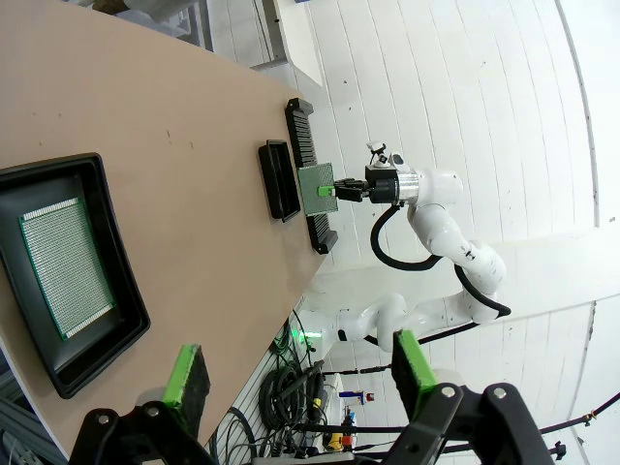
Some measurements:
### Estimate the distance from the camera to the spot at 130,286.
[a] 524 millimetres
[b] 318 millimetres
[b] 318 millimetres

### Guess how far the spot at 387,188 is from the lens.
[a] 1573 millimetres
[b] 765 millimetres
[b] 765 millimetres

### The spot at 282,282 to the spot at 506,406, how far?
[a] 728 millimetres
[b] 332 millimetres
[a] 728 millimetres

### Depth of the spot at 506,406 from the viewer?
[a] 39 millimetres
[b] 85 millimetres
[b] 85 millimetres

